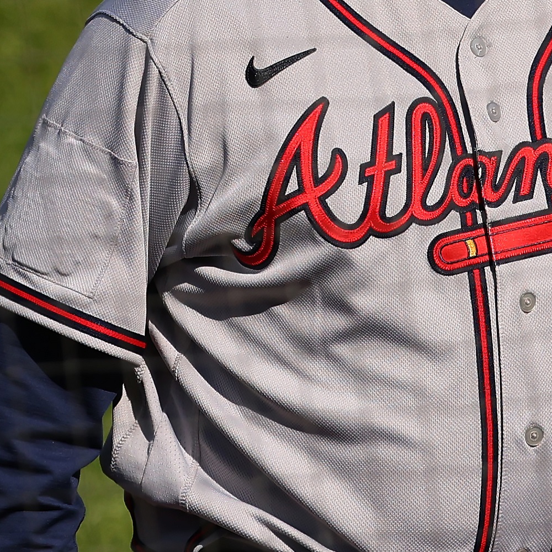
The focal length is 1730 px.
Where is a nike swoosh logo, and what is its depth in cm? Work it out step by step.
Location: (271, 69)
Edges: (246, 79), (315, 51)
Apparent size = √((315 − 246)² + (79 − 51)²) = 74 px
Physical size ≈ 6.0 cm
Depth = focal length × physical size / apparent size = 1730 × 6.0 / 74 = 140.3 cm
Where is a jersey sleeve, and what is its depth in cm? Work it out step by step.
Location: (91, 197)
Edges: (62, 331), (128, 33)
Apparent size = √((128 − 62)² + (331 − 33)²) = 305 px
Physical size ≈ 24.7 cm
Depth = focal length × physical size / apparent size = 1730 × 24.7 / 305 = 140.1 cm
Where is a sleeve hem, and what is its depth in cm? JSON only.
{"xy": [56, 314], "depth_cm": 141.3}
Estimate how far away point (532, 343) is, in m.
1.435
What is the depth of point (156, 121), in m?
1.388
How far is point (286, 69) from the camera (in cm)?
139.7
